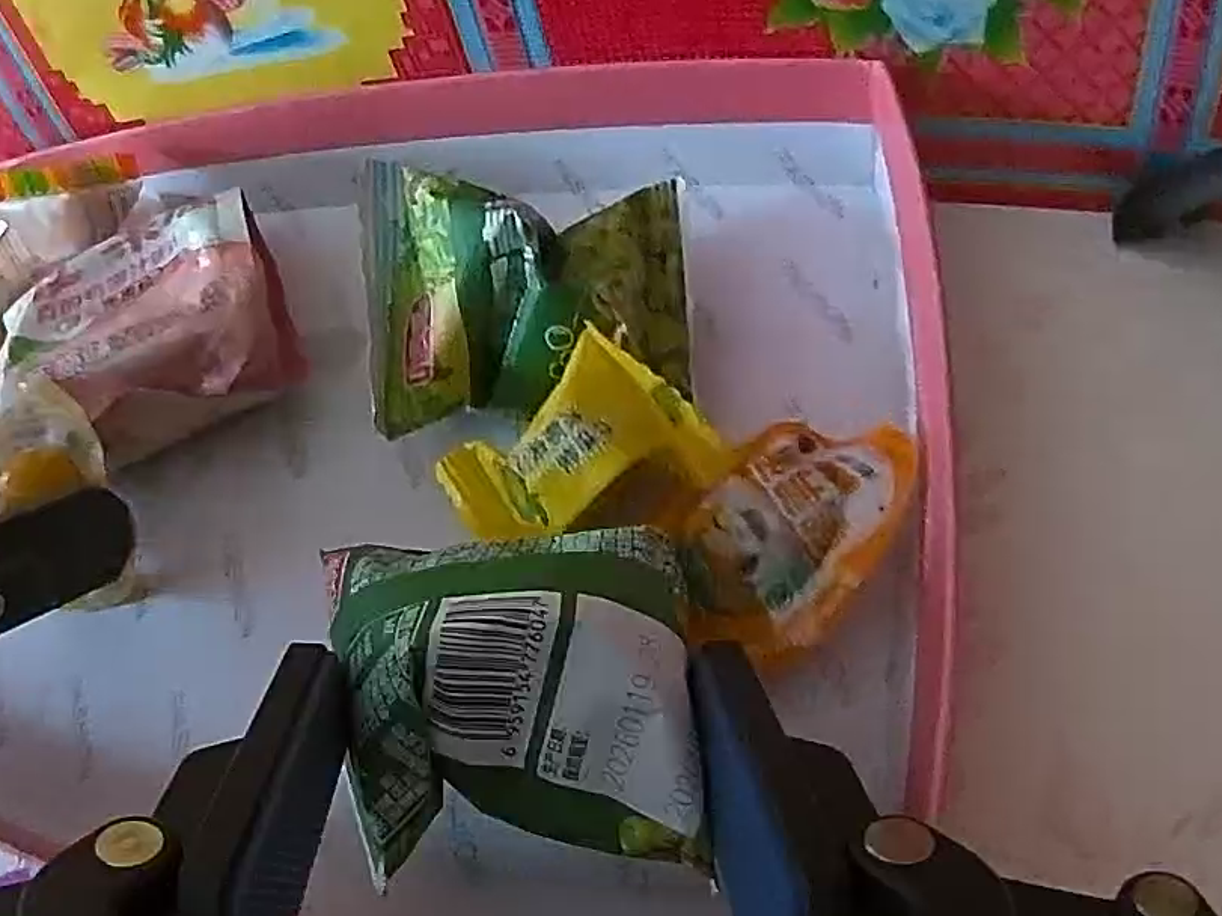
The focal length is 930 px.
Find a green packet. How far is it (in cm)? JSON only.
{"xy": [522, 677], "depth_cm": 10.5}
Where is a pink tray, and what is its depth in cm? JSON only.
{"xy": [806, 201], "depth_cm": 18.9}
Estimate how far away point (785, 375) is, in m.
0.165
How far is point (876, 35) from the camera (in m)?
0.164
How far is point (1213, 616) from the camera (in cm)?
12.0
